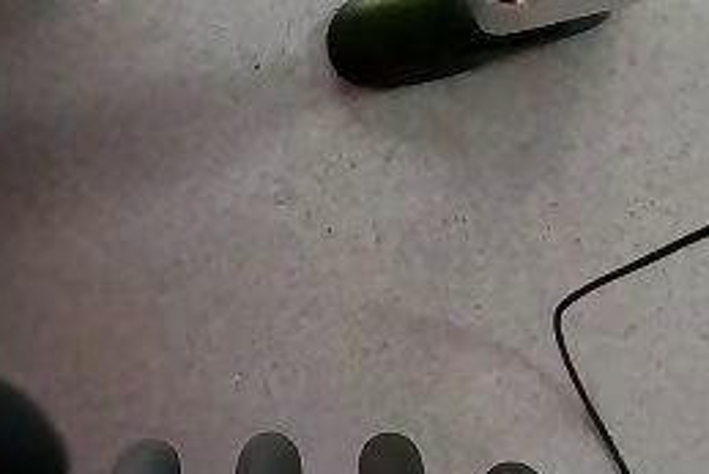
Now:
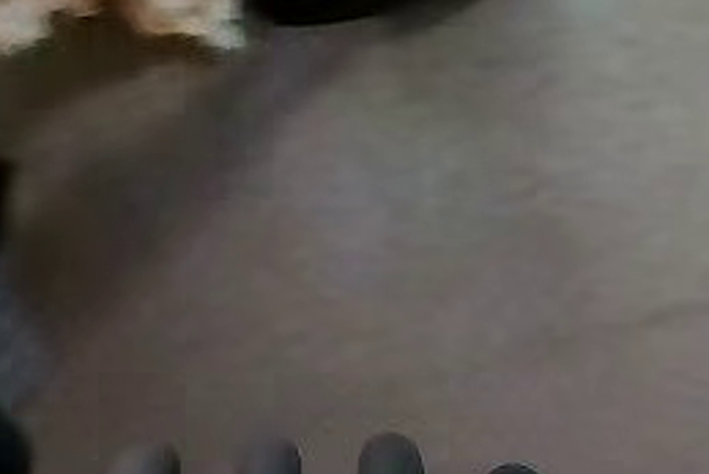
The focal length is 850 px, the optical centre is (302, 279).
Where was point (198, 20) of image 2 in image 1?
out of view
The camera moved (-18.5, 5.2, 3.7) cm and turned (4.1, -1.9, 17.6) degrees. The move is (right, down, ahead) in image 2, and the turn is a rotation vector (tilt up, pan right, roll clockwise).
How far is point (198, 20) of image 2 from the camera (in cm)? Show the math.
Same point in image 1: out of view, so can't triangulate
Depth ≈ 56.9 cm
